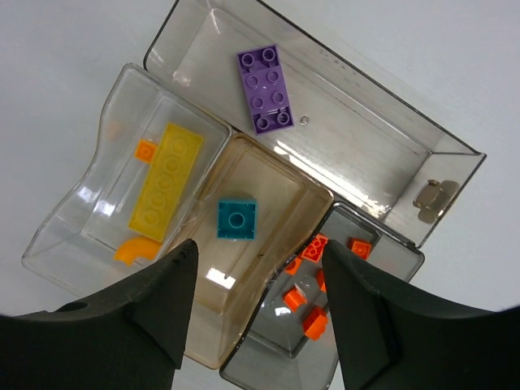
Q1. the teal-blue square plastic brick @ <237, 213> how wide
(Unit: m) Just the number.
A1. 0.030

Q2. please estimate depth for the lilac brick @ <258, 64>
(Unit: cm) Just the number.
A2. 24.5

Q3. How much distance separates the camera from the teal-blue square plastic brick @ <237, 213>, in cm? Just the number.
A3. 25.7

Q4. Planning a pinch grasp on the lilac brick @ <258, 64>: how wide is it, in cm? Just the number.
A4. 3.0

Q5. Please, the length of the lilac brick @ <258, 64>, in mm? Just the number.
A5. 63

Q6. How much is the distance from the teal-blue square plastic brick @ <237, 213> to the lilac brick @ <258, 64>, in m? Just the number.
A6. 0.117

